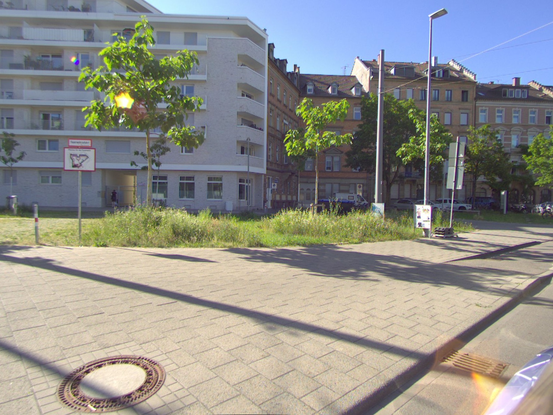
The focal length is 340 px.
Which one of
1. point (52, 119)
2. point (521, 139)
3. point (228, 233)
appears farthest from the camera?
point (521, 139)

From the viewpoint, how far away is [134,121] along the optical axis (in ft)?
30.7

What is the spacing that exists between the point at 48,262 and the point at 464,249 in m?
10.9

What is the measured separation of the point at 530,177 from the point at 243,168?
44.2m

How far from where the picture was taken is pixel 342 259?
7.83 meters

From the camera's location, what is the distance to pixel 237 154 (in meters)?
33.8

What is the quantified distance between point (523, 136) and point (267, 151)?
40924mm

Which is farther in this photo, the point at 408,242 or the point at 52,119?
the point at 52,119

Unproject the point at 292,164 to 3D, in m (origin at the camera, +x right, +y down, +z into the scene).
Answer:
(1.90, -5.14, 43.13)

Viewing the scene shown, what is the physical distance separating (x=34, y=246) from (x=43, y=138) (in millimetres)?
30951

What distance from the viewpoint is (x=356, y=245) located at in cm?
1021

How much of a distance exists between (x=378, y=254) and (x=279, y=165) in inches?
1332

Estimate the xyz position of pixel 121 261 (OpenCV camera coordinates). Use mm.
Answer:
(-3005, 1012, 6463)

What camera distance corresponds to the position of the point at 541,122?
2127 inches

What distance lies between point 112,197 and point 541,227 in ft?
111

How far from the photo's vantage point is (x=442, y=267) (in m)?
7.76

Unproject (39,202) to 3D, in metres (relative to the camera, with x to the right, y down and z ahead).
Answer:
(-23.53, -0.43, 32.48)

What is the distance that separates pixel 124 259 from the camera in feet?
21.8

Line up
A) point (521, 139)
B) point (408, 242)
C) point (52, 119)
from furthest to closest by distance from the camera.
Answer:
point (521, 139) > point (52, 119) > point (408, 242)

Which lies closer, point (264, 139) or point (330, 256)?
point (330, 256)

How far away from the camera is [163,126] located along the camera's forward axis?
9970 millimetres

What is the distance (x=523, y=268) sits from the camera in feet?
26.7
